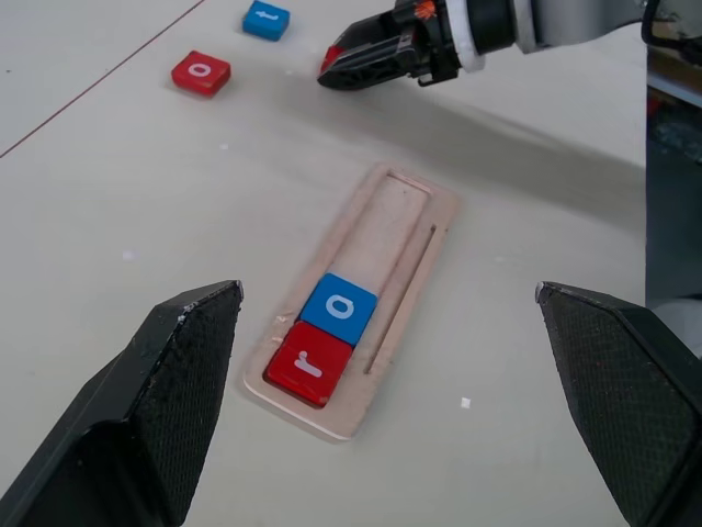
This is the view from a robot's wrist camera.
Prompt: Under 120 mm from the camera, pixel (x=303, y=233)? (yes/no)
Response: no

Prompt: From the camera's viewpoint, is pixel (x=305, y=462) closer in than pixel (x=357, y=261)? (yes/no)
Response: yes

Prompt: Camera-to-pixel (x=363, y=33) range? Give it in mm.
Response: approx. 300 mm

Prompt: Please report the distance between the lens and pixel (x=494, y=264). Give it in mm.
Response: approx. 255 mm

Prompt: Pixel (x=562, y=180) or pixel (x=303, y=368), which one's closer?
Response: pixel (x=303, y=368)

